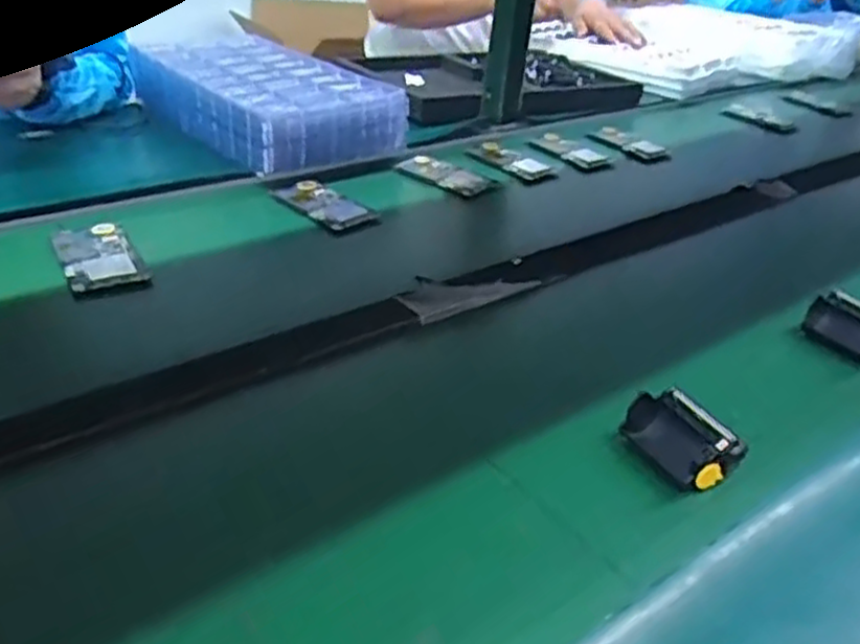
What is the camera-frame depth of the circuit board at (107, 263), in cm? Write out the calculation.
Edge pixels: (59, 265), (136, 250)
Physical span parallel to the image plane ~ 7.2 cm
Span in pixels = sqrt((136 - 59)**2 + (265 - 250)**2) = 78 px
Focal length ~ 780 px
Depth = focal length * physical span / span in pixels = 780 * 7.2 / 78 = 72.0 cm
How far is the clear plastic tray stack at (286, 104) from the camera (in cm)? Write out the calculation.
Edge pixels: (130, 48), (403, 146)
Physical span parallel to the image plane ~ 37.6 cm
Span in pixels = sqrt((403 - 130)**2 + (146 - 48)**2) = 290 px
Depth = focal length * physical span / span in pixels = 780 * 37.6 / 290 = 101.1 cm
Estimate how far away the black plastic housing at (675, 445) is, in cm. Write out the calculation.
Edge pixels: (635, 399), (725, 477)
Physical span parallel to the image plane ~ 8.3 cm
Span in pixels = sqrt((725 - 635)**2 + (477 - 399)**2) = 119 px
Depth = focal length * physical span / span in pixels = 780 * 8.3 / 119 = 54.4 cm
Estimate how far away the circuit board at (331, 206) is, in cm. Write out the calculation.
Edge pixels: (272, 193), (377, 221)
Physical span parallel to the image plane ~ 12.1 cm
Span in pixels = sqrt((377 - 272)**2 + (221 - 193)**2) = 109 px
Depth = focal length * physical span / span in pixels = 780 * 12.1 / 109 = 86.6 cm
